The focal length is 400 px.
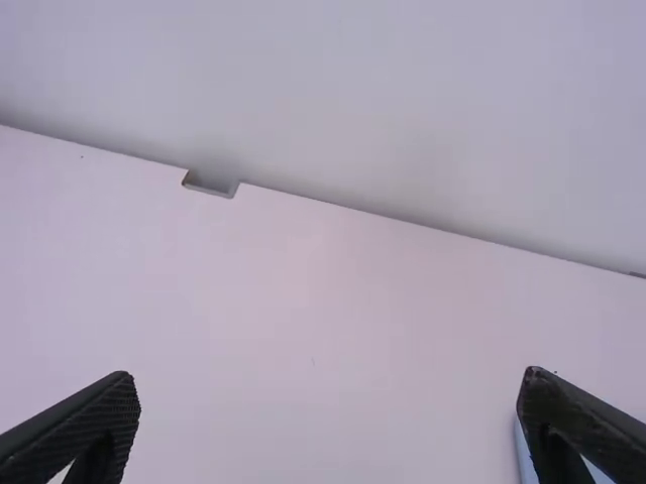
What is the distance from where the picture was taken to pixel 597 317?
0.455 m

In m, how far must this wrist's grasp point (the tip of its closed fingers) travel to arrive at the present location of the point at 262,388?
0.268

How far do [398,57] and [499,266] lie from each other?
0.269 metres

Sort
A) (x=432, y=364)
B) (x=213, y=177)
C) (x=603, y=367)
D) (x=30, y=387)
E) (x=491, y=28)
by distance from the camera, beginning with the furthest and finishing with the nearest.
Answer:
(x=213, y=177) → (x=603, y=367) → (x=432, y=364) → (x=491, y=28) → (x=30, y=387)

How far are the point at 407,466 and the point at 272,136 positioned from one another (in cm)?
36.2

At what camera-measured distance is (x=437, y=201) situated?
492 mm

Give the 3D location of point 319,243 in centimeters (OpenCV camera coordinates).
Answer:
(-0.6, -0.4, 45.2)

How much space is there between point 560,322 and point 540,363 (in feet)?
0.219

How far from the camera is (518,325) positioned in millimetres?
429

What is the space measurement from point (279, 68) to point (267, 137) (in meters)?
0.087

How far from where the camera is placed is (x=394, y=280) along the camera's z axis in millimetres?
437

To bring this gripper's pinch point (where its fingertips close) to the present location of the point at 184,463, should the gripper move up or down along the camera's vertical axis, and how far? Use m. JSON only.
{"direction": "down", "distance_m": 0.129}

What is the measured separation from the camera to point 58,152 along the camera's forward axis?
1.543 ft

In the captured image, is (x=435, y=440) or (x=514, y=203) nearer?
(x=435, y=440)

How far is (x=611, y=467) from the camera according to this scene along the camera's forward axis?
2.55 inches

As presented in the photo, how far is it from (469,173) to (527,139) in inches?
2.70

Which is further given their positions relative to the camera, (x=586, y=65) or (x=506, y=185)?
(x=506, y=185)

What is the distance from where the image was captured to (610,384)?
40.2 centimetres

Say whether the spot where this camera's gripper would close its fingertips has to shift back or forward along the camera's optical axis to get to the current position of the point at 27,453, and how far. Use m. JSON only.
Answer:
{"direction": "back", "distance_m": 0.033}

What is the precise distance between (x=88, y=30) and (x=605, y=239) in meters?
0.638

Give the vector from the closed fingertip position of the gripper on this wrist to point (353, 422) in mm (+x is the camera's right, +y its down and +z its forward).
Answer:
(24, 116, 242)

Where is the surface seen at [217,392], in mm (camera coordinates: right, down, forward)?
(-90, 123, 333)

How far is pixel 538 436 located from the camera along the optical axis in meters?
0.086

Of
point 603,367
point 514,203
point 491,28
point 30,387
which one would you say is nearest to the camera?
point 30,387

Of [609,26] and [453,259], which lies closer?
[609,26]

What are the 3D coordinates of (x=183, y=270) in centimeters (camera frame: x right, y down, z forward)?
(-14.3, 2.4, 40.0)

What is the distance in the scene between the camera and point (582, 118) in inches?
15.06
